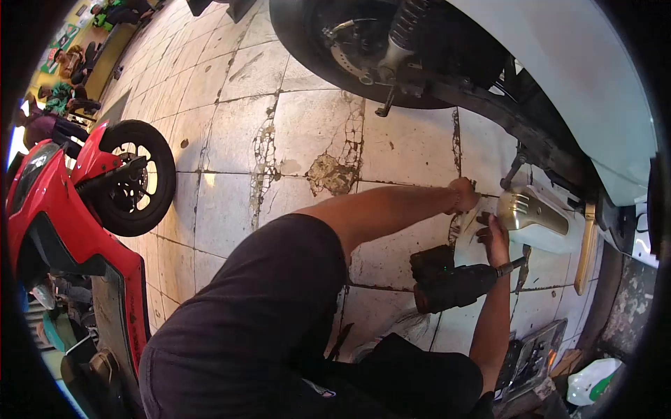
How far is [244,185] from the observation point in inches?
26.48

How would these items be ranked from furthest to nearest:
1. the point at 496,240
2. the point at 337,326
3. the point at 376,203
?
1. the point at 337,326
2. the point at 496,240
3. the point at 376,203

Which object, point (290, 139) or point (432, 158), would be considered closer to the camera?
point (432, 158)

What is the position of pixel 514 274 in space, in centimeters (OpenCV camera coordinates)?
(59.4, 22.6, 50.7)

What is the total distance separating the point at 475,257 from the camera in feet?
1.713

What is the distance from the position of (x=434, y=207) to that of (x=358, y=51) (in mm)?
326

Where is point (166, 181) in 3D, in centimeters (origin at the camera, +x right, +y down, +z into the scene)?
(-69.6, -10.8, 67.6)

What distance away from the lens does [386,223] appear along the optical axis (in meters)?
0.284

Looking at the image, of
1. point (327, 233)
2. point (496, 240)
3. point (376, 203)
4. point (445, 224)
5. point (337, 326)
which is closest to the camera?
point (327, 233)

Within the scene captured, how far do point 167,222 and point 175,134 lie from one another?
41.0 centimetres

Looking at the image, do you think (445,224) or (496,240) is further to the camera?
(445,224)

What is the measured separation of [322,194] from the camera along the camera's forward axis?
618 millimetres

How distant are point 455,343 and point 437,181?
0.525 meters

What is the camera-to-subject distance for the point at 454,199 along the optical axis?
14.36 inches

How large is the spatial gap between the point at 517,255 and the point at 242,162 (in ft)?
3.248

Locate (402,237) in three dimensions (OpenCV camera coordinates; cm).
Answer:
(18.5, 8.5, 57.6)

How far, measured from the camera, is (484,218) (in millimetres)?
458

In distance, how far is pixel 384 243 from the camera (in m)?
0.582

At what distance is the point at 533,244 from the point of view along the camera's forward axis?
1.593ft

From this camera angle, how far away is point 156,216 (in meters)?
0.654

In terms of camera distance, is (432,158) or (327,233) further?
(432,158)

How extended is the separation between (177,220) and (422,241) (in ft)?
3.070

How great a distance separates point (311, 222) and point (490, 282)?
34.1 cm
